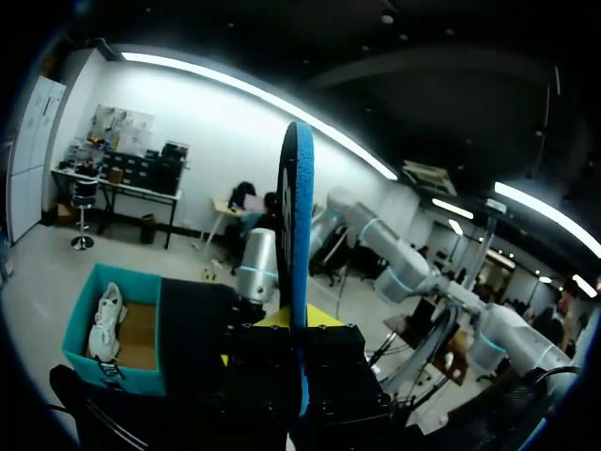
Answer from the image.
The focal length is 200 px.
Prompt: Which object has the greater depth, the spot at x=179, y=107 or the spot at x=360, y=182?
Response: spot at x=360, y=182

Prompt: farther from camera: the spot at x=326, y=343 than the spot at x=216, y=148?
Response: No.

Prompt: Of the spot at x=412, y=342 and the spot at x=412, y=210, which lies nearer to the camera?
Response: spot at x=412, y=342

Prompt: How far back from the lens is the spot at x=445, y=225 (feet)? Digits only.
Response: 17.8

